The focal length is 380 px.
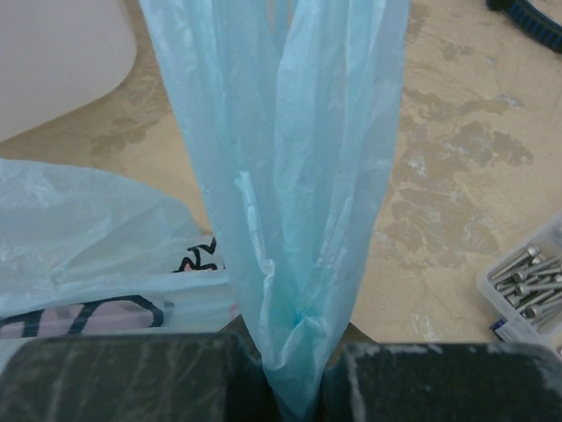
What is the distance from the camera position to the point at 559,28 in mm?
322

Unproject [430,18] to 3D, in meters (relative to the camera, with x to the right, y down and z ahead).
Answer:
(0.152, -0.194, 0.379)

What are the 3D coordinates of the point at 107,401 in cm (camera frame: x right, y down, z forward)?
(-1.4, 1.5, 3.1)

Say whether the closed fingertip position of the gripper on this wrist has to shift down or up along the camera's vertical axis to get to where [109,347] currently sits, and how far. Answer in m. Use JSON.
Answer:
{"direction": "up", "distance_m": 0.016}

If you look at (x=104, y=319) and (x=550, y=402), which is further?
(x=104, y=319)

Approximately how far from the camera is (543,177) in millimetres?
283

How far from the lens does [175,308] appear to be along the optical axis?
0.768 feet

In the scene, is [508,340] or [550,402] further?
[508,340]

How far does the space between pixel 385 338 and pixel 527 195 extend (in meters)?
0.155

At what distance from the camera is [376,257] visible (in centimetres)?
28.2

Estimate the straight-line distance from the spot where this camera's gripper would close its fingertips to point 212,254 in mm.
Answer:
122

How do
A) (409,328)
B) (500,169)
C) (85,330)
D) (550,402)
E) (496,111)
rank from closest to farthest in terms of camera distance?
(550,402), (85,330), (409,328), (500,169), (496,111)

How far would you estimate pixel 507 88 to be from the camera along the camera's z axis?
1.067 feet

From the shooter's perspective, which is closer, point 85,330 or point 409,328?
point 85,330

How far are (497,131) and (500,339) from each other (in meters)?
0.170

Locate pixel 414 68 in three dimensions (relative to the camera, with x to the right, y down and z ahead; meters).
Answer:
(0.126, -0.135, 0.355)

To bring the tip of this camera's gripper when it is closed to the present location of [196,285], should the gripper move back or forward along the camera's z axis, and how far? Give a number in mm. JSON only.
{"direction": "forward", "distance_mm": 89}

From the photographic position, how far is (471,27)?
14.28 inches

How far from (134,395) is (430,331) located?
0.847ft

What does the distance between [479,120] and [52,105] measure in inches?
15.94

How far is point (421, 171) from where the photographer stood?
12.05 inches

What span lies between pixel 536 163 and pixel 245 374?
327 millimetres

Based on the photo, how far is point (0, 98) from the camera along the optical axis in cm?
35.8

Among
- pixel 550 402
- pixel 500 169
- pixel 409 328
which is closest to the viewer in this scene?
pixel 550 402

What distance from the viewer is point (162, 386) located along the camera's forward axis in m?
0.031

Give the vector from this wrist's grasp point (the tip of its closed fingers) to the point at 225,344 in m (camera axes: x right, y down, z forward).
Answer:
(-0.010, -0.016, -0.114)

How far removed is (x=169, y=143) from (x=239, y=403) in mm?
357
